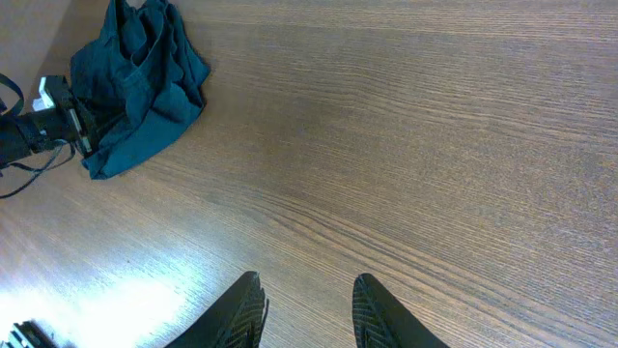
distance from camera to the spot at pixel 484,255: 28.8 centimetres
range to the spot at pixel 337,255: 34.6 centimetres
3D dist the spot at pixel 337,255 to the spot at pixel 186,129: 31.1 centimetres
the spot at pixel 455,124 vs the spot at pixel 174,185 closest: the spot at pixel 455,124
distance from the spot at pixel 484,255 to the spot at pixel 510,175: 8.0 centimetres
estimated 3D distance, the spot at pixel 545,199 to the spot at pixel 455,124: 10.7 centimetres
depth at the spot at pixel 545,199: 27.9 centimetres
